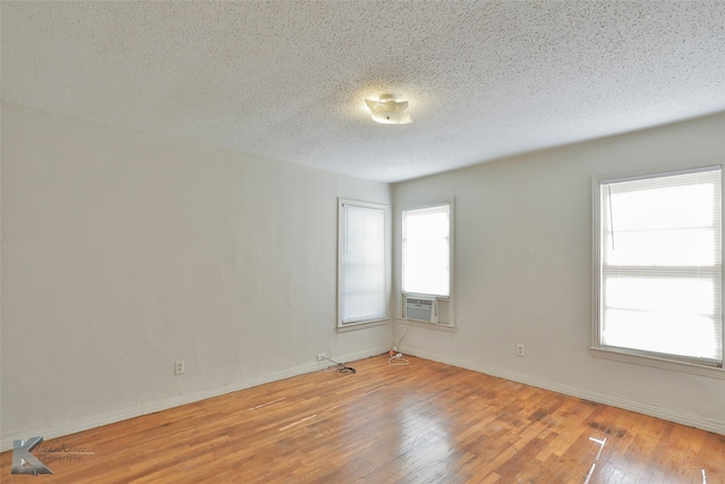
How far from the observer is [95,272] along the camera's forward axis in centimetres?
297

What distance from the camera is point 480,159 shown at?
415 centimetres

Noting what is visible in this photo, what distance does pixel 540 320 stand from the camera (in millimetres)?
3859

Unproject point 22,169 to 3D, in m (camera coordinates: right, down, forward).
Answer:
(-2.48, -0.53, 2.67)

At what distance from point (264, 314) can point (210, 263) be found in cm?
83

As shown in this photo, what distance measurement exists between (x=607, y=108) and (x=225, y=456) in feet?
12.1

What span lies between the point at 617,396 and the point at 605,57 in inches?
114

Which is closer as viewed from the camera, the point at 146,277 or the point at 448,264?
the point at 146,277

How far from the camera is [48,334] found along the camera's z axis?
2746mm

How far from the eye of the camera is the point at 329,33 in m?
1.83

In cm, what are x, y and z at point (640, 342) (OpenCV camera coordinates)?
(245, 89, 322)

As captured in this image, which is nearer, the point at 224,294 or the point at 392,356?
the point at 224,294

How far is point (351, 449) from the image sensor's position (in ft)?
8.46

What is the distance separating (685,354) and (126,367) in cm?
465

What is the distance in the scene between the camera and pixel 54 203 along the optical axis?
9.18ft

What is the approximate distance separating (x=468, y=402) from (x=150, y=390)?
2.87 metres

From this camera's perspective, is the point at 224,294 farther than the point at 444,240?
No

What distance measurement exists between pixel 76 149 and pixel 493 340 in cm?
444

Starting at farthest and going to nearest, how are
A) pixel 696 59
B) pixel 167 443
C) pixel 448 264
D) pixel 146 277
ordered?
pixel 448 264
pixel 146 277
pixel 167 443
pixel 696 59

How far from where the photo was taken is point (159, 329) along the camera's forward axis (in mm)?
3275

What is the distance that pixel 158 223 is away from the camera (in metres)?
3.30

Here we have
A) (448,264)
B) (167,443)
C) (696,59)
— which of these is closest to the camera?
(696,59)

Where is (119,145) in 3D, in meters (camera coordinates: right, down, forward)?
(-2.06, -0.82, 3.10)
